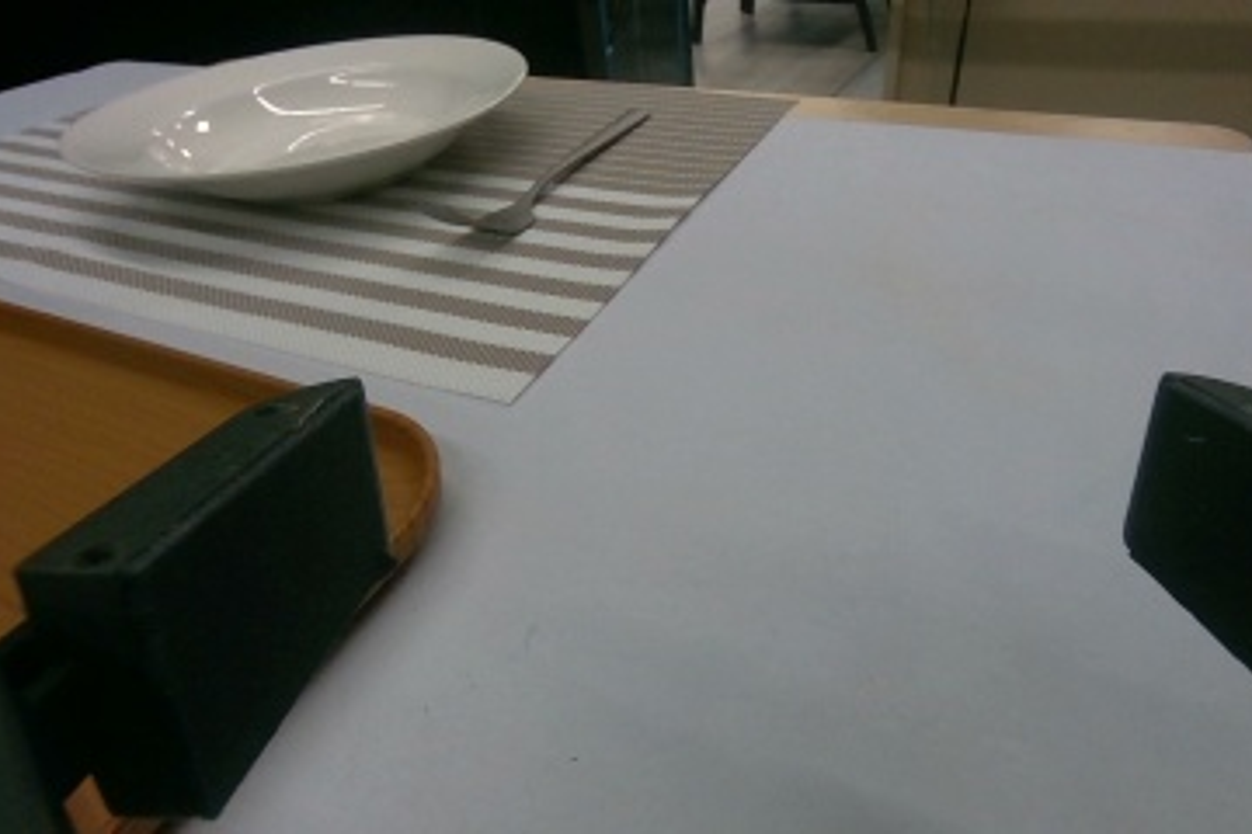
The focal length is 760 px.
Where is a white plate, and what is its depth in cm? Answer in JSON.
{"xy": [304, 123], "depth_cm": 42.0}
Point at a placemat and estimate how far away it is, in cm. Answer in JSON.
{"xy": [439, 304], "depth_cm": 27.3}
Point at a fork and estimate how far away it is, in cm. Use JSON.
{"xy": [506, 220], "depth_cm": 32.2}
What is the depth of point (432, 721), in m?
0.147
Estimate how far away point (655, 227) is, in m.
0.311
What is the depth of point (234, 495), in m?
0.066
